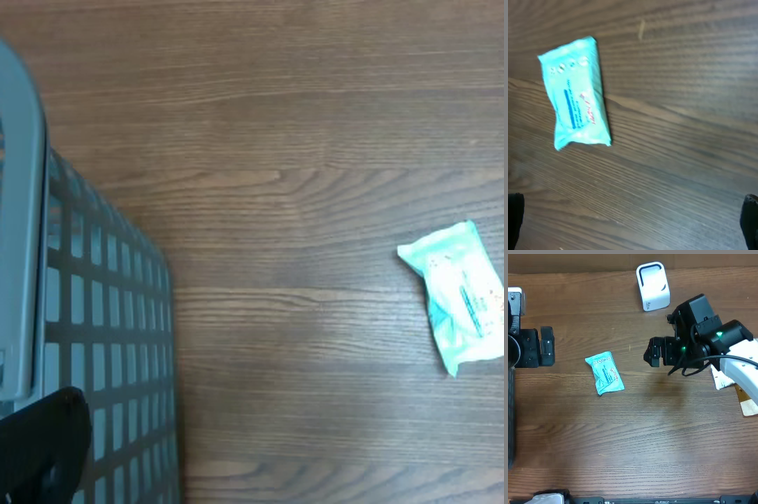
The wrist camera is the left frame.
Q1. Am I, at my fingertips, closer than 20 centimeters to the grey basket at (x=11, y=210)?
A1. Yes.

